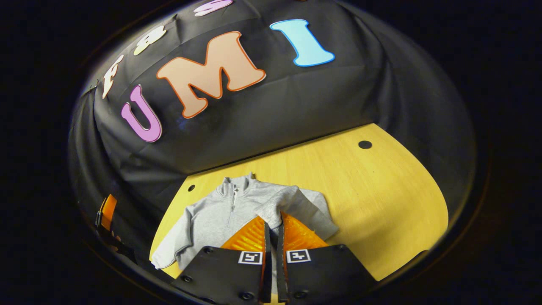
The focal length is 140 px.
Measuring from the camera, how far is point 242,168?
0.62 m

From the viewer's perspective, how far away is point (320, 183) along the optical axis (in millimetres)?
394

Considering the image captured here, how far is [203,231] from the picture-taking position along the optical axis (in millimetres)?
340

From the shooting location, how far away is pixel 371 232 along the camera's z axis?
7.76 inches

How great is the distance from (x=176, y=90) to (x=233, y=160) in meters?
0.47

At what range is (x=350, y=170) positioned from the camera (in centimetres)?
38.5

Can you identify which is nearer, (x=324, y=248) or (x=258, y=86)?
(x=324, y=248)

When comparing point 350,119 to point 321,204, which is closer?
point 321,204

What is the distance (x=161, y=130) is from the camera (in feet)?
1.57

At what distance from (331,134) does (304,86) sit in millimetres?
284

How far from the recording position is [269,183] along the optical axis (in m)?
0.46

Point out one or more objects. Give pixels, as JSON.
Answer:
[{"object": "sleeve", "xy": [277, 201]}]

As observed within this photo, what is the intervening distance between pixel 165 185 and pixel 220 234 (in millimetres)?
640

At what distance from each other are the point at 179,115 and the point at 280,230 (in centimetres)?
61.1

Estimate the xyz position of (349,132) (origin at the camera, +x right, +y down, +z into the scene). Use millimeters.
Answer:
(358, -121, 546)

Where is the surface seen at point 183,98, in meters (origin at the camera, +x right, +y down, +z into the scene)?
(-0.362, -0.269, 0.423)

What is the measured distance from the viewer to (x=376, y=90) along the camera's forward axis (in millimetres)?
416

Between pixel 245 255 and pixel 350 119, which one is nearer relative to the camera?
pixel 245 255
